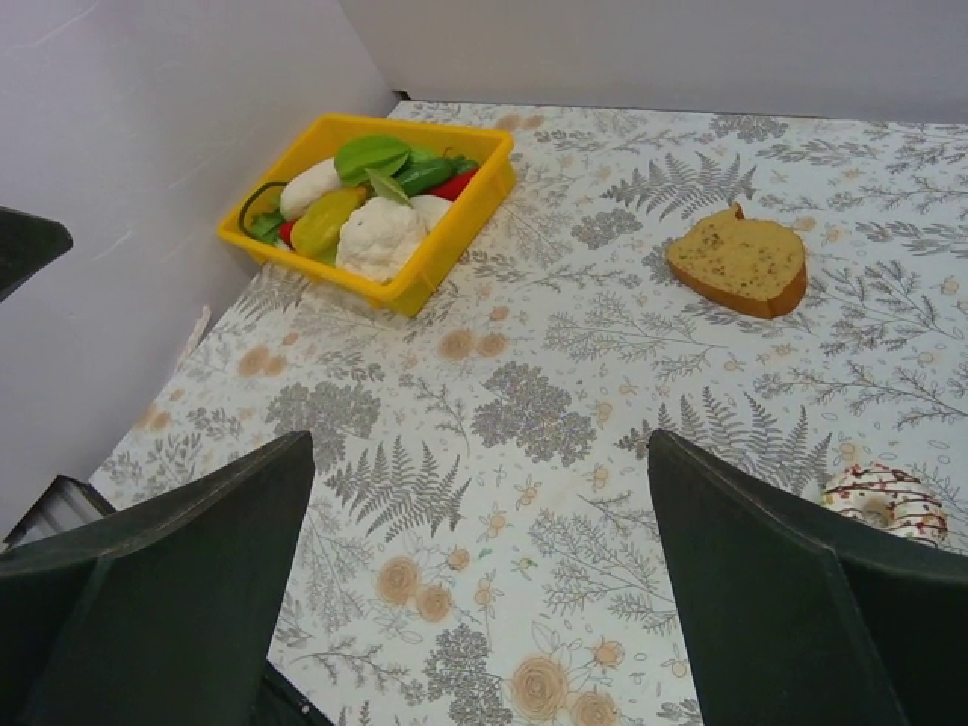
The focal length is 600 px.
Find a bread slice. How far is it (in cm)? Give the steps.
Position in the image: (744, 263)
Edges: (687, 234), (805, 291)
Size in the image = sqrt((805 - 687)^2 + (291 - 234)^2) = 131 px
Real size: about 11.3 cm
Distance = focal length * real size / size in the image = 600 * 11.3 / 131 = 51.8 cm
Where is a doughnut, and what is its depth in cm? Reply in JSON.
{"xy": [879, 492], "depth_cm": 37.2}
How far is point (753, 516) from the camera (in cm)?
9.2
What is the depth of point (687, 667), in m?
0.39
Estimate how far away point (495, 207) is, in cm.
69.9
